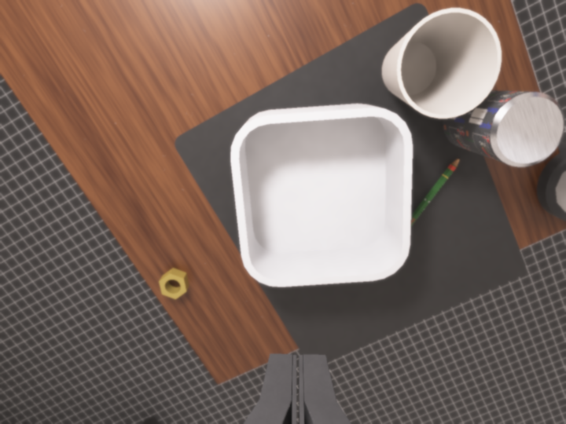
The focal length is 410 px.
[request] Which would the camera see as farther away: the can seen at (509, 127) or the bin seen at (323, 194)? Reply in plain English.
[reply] In terms of distance to the camera, between the can seen at (509, 127) and the bin seen at (323, 194) the larger belongs to the bin.
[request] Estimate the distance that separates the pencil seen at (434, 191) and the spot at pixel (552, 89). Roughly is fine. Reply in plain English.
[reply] distance from the pencil seen at (434, 191) to the spot at pixel (552, 89) is roughly 116 centimetres
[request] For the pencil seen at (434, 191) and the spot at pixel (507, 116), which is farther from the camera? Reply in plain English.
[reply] Measured from the camera, the farther of the pencil seen at (434, 191) and the spot at pixel (507, 116) is the pencil seen at (434, 191).
